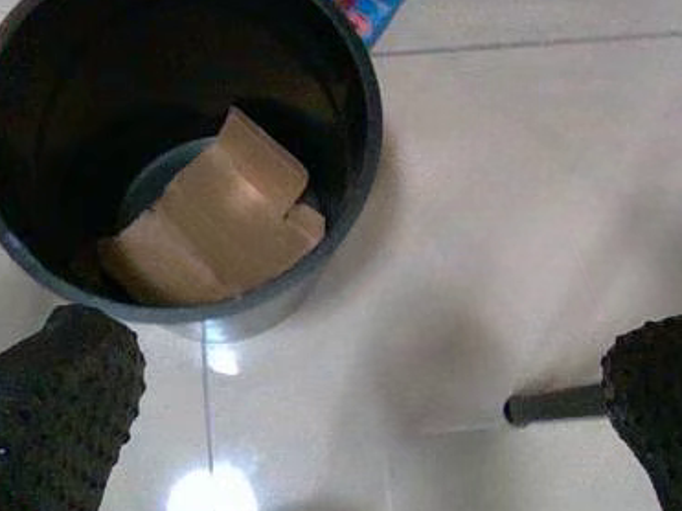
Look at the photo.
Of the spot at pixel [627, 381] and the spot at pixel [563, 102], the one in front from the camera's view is the spot at pixel [627, 381].
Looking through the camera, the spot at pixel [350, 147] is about 53.8 cm away.
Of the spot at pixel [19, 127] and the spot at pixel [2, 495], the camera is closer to the spot at pixel [2, 495].
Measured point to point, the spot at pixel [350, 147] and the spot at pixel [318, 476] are 30.6 cm apart.
